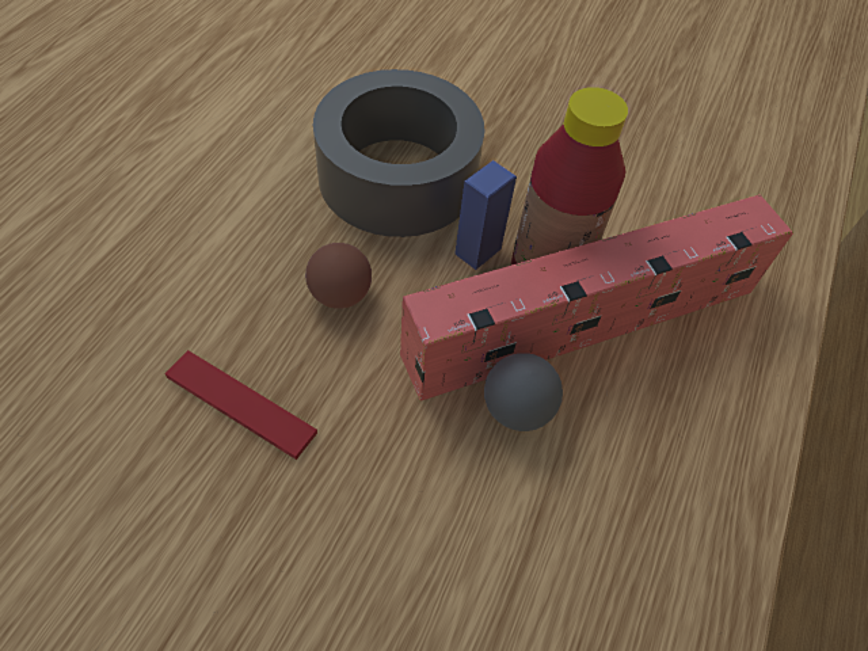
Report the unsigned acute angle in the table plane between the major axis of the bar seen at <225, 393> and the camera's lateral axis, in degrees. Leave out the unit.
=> 32
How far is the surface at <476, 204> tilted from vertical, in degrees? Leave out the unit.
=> 0
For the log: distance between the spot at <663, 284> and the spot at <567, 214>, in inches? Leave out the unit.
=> 2.8
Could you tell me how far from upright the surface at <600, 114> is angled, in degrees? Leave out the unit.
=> 90
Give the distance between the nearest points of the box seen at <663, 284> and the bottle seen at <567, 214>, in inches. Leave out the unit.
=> 0.2
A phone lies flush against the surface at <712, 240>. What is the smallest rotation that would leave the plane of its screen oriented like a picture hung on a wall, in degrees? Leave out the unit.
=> 90
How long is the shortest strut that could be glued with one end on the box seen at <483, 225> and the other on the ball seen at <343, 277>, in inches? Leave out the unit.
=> 2.4
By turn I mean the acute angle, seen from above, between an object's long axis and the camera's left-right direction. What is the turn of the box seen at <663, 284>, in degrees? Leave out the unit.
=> 22
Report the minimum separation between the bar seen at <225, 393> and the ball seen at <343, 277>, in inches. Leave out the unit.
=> 2.6
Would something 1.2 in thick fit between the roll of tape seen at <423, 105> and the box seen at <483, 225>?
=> nope
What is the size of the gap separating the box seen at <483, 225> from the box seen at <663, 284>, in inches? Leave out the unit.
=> 1.7
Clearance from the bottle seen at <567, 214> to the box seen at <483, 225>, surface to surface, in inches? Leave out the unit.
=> 0.3
